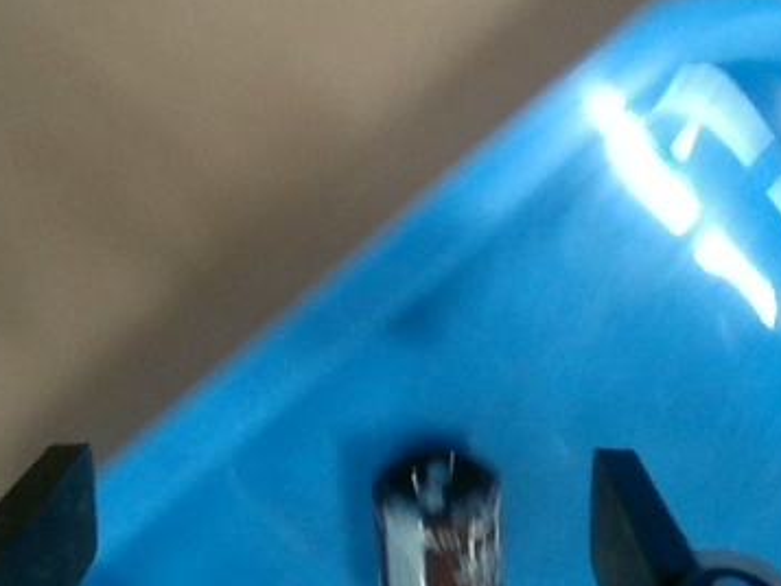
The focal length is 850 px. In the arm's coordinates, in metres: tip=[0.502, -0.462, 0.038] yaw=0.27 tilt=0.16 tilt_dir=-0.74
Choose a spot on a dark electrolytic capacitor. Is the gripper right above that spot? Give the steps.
Dark electrolytic capacitor: at (440, 571)
Where the gripper would land: (339, 396)
Offset right in the image ≈ 0.021 m
Offset up in the image ≈ -0.033 m
Image right, in the arm's axes = (cos(yaw), sin(yaw)) = (cos(0.27), sin(0.27)) = (0.964, 0.267)
Image up, in the arm's axes = (-sin(yaw), cos(yaw)) = (-0.267, 0.964)
Move = offset right · image right + offset up · image up = 0.021 · (0.964, 0.267) + (-0.033) · (-0.267, 0.964) = (0.029, -0.026) m
Goal = tip + move = (0.502, -0.462) + (0.029, -0.026) = (0.531, -0.488) m
Length of the move = √(0.029² + (-0.026)²) = 0.039 m
Lined up (within 0.02 m)? 0.039 ≥ 0.02, so no
